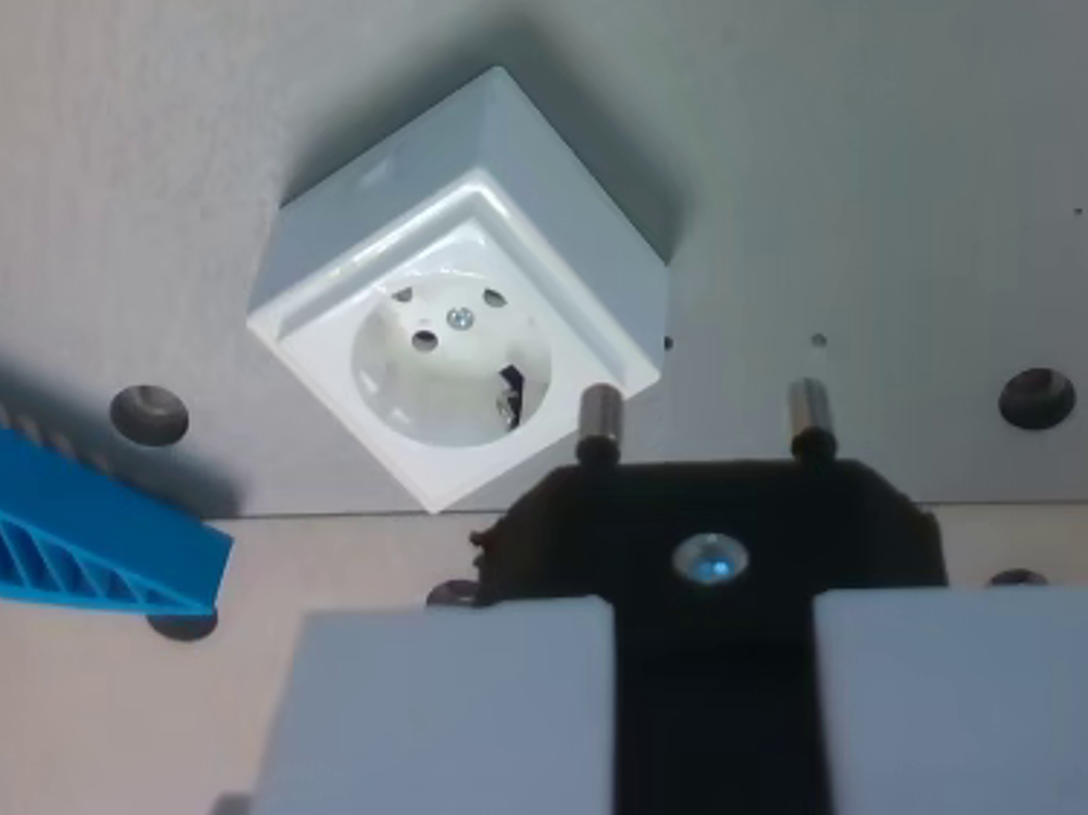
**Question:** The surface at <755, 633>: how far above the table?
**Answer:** It's 25.6 centimetres up.

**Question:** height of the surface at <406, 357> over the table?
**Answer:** Its height is 3.4 centimetres.

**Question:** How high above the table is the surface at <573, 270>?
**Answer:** It's 4.4 centimetres up.

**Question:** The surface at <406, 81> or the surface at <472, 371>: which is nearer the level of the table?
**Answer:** It's the surface at <406, 81>.

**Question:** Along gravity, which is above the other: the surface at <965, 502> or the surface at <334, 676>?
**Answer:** It's the surface at <334, 676>.

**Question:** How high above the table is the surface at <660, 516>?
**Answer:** Its height is 24.5 centimetres.

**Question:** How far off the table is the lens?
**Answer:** It's 34.0 centimetres up.

